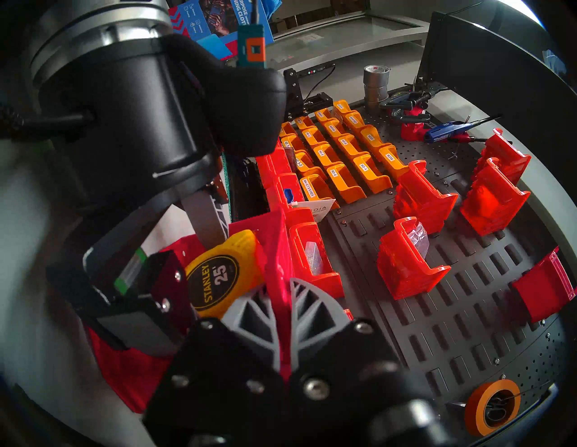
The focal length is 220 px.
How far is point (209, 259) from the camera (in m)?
0.156
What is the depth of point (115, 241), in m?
0.062
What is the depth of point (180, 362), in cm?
6.1
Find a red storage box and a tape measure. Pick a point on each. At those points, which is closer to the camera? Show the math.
Red storage box: at (417, 199), depth: about 39.0 cm
Tape measure: at (225, 272), depth: about 14.4 cm
Depths: 14.4 < 39.0
Answer: tape measure
